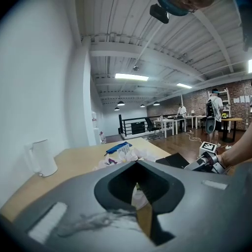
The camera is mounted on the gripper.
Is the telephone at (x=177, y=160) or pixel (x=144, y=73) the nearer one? telephone at (x=177, y=160)
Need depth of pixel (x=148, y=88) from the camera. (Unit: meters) 3.942
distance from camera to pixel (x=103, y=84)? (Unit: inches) 117.9
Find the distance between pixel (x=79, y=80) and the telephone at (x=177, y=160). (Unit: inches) 59.7
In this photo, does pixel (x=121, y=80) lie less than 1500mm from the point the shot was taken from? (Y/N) N
